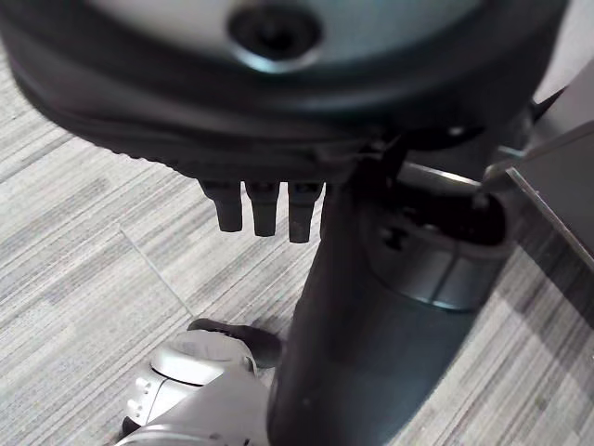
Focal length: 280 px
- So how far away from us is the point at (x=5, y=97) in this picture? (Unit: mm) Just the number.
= 569
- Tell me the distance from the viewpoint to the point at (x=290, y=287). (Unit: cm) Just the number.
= 57.7
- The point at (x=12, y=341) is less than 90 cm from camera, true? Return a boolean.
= true
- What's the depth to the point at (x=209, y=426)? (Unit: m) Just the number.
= 0.182
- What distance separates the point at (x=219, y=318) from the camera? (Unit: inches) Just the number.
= 21.7
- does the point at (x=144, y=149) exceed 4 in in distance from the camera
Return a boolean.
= false
